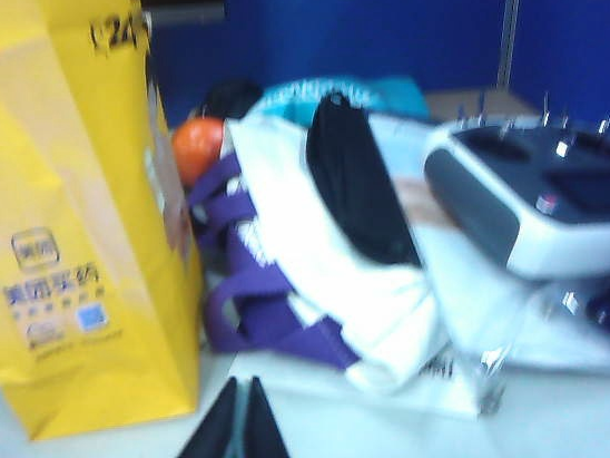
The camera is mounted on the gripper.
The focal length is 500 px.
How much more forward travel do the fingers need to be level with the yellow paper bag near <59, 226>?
Approx. 12.4 centimetres
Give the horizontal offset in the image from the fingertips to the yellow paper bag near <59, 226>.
9.9 centimetres to the left
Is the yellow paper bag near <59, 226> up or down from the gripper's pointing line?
Down
